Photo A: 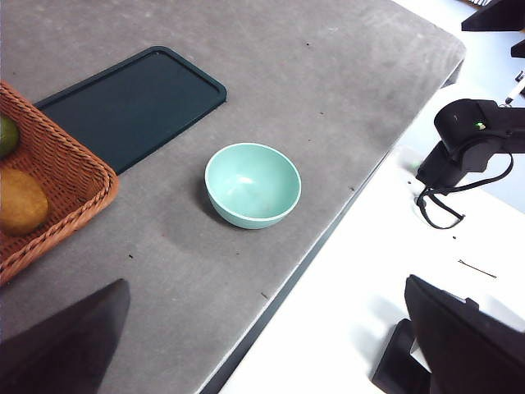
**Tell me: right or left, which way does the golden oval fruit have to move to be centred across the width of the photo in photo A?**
right

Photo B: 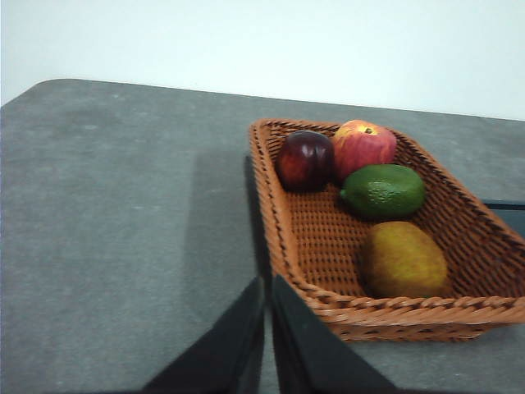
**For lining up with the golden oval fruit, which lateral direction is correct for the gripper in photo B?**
right

